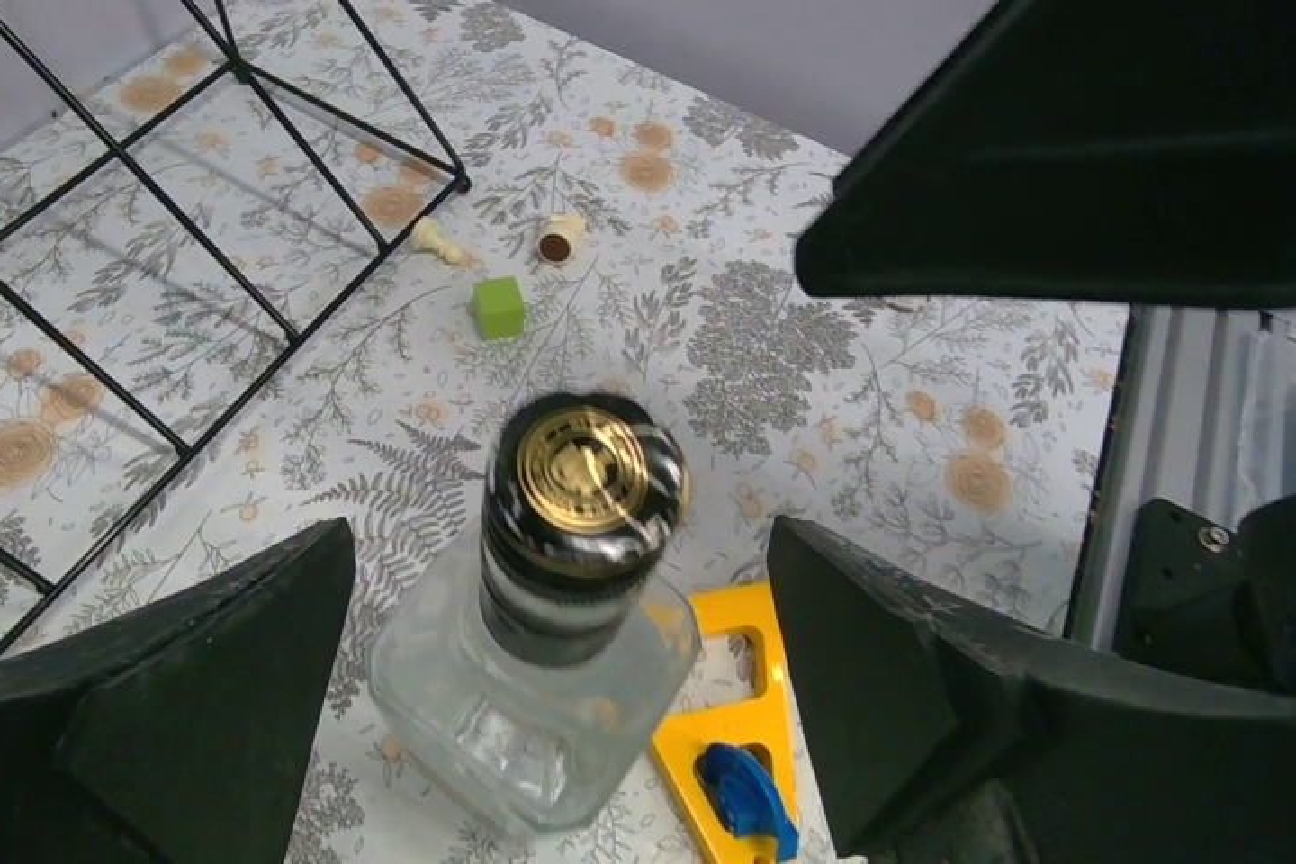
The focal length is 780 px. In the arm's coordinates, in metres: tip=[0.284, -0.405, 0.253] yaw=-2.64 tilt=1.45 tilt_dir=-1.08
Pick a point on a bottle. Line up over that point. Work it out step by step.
Bottle: at (582, 472)
Spot straight below the gripper: (559, 537)
Offset right in the picture ~ -0.001 m
Offset up in the picture ~ -0.012 m (measured parallel to the ground, though from here the point appears above the landing spot)
Picture right, in the arm's axes = (cos(yaw), sin(yaw)) = (cos(-2.64), sin(-2.64)) = (-0.877, -0.481)
Picture up, in the arm's axes = (-sin(yaw), cos(yaw)) = (0.481, -0.877)
Move = offset right * picture right + offset up * picture up = -0.001 * (-0.877, -0.481) + (-0.012) * (0.481, -0.877) = (-0.005, 0.011) m
Target = tip + move = (0.284, -0.405) + (-0.005, 0.011) = (0.279, -0.394) m
Distance to move = sqrt((-0.005)**2 + 0.011**2) = 0.012 m
Lined up to begin with (within 0.02 m)? 0.012 < 0.02, so yes
